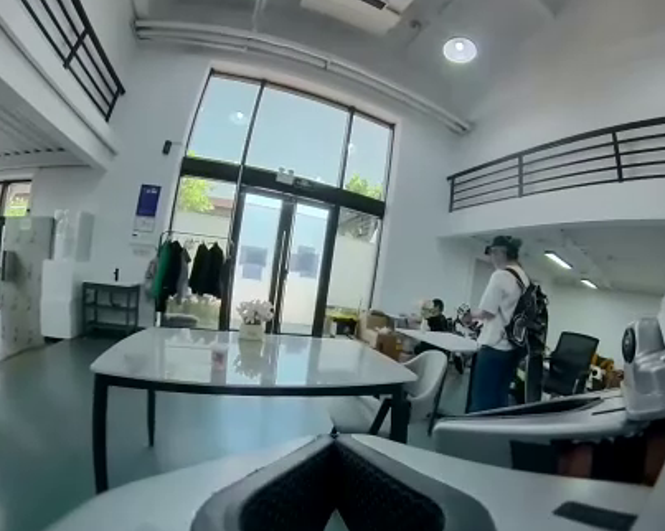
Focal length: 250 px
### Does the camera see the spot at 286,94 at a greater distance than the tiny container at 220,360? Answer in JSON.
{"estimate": true}

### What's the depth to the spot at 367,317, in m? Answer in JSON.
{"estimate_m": 3.798}

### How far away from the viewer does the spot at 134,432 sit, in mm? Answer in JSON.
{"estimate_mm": 1044}

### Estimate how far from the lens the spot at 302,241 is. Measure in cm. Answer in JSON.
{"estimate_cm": 412.0}

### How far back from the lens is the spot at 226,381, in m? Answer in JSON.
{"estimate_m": 0.608}

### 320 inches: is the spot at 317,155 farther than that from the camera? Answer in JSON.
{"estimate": false}

